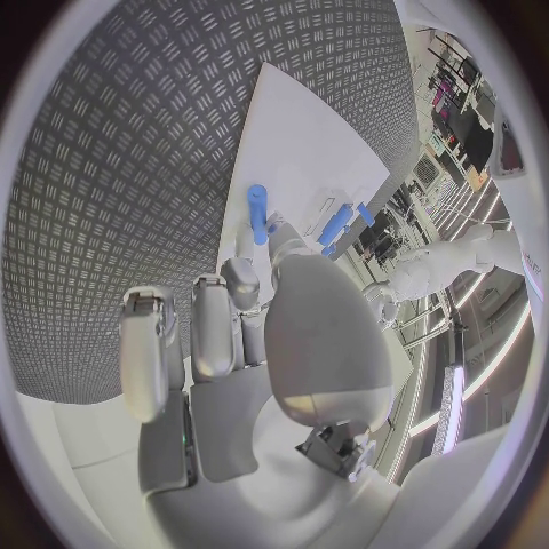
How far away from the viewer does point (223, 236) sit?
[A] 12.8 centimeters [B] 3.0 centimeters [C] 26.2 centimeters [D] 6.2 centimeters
[A] 12.8 centimeters
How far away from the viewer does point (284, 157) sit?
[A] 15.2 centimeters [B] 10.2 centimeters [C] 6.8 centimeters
[B] 10.2 centimeters
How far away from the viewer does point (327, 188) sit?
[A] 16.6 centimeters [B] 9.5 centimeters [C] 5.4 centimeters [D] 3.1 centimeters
[A] 16.6 centimeters
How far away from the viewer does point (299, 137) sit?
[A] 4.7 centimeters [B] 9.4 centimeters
[B] 9.4 centimeters
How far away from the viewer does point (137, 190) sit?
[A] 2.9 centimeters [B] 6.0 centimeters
[B] 6.0 centimeters
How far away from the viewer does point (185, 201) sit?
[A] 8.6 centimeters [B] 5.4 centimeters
[A] 8.6 centimeters
